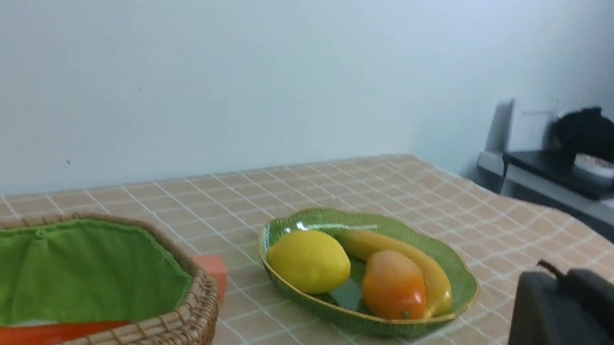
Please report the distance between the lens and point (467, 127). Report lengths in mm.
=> Roughly 1319 millimeters from the viewpoint.
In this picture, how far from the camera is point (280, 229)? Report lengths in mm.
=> Roughly 702 millimeters from the viewpoint.
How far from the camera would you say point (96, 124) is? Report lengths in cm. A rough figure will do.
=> That's 78 centimeters.
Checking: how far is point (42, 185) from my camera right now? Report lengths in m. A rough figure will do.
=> Estimated at 0.77 meters.
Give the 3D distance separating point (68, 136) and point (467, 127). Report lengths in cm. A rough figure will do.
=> Around 87 centimeters.
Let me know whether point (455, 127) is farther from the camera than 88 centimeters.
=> Yes
